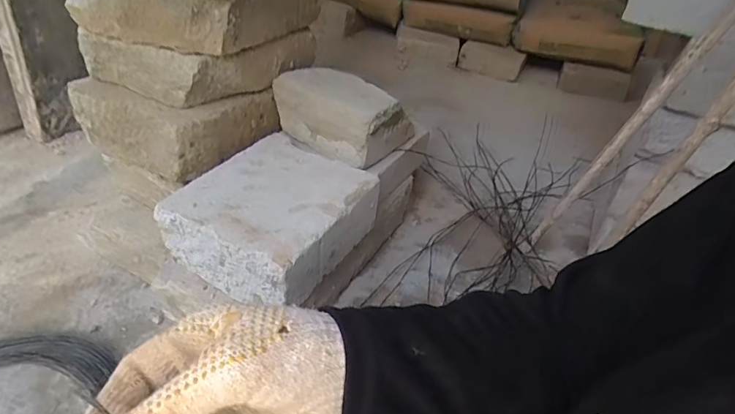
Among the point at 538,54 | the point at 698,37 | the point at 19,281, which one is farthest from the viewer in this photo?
the point at 538,54

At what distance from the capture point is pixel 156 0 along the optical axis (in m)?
0.591

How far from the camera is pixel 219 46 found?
2.034 ft

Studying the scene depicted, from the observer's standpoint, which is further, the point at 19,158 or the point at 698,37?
the point at 19,158

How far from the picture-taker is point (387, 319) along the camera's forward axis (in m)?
0.248

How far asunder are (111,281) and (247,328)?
2.071ft

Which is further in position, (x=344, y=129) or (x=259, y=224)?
(x=344, y=129)

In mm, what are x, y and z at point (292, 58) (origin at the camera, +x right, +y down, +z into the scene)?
(-127, -253, 796)

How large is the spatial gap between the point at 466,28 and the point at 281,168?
2.996 ft

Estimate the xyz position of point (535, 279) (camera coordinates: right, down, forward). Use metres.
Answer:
(0.286, 0.122, 0.774)

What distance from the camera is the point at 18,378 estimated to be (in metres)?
0.602

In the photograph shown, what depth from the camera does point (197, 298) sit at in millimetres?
606

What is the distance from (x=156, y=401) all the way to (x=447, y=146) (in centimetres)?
95.2

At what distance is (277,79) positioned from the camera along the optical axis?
2.438ft

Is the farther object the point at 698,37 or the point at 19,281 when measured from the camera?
the point at 19,281

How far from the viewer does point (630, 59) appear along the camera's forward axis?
1.219 m

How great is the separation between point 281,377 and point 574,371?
181 mm

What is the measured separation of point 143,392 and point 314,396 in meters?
0.082

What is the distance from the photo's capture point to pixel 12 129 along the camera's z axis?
3.384ft

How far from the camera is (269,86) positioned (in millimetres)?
746

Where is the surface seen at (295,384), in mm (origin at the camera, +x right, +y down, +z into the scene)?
(-33, 82, 212)

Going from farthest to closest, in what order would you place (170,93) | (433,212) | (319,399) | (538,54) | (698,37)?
1. (538,54)
2. (433,212)
3. (170,93)
4. (698,37)
5. (319,399)

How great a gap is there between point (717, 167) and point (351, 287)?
587 mm
